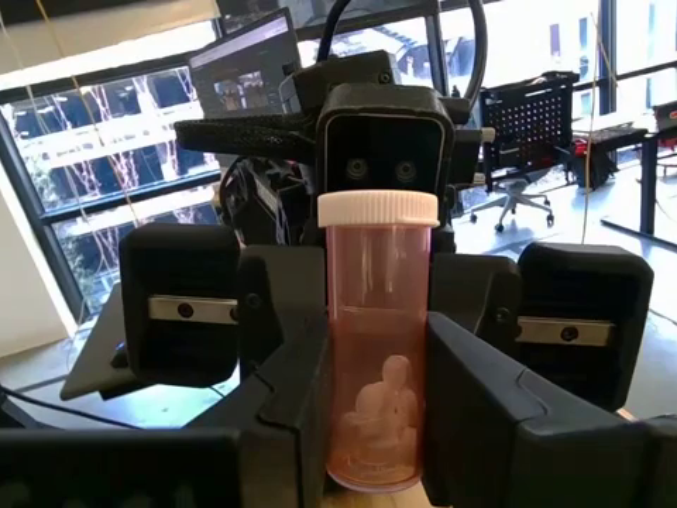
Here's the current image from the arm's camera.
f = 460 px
Work out which of point 461,462 and point 435,123 is closer to the camera.
point 461,462
How far from the camera would you say point 665,308 is (cm)?
212.3
what is distance between point 449,400 and point 567,254
I need it in cm.
11.6
